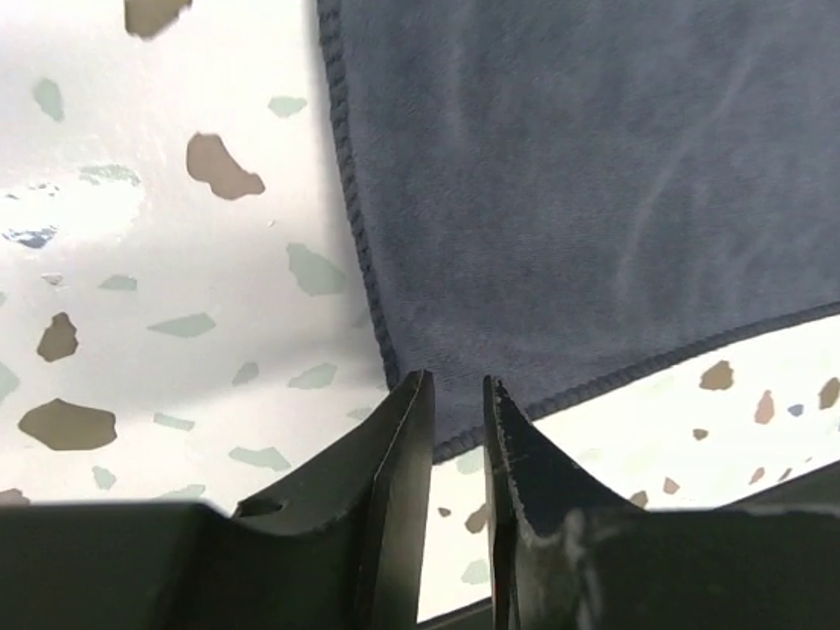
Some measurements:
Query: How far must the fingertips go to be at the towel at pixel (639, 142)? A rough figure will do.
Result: roughly 93 mm
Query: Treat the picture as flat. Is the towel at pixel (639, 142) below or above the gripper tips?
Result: above
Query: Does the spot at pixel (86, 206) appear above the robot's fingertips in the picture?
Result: yes
